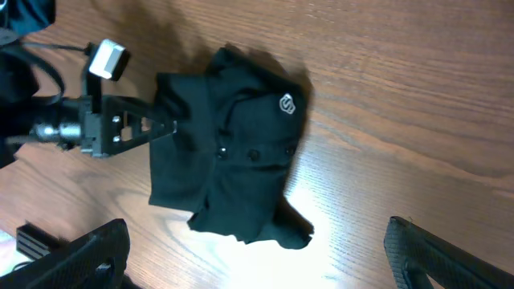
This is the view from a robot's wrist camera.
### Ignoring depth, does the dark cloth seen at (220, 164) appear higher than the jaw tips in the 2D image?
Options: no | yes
yes

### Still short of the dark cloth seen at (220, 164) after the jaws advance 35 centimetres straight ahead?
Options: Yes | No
No

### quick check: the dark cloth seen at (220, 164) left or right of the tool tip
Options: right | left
left

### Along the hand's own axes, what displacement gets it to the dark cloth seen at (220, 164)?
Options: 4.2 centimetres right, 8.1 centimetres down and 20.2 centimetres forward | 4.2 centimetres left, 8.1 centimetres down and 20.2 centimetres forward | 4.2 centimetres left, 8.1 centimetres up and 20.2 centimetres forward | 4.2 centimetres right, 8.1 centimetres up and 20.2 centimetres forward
4.2 centimetres left, 8.1 centimetres down and 20.2 centimetres forward

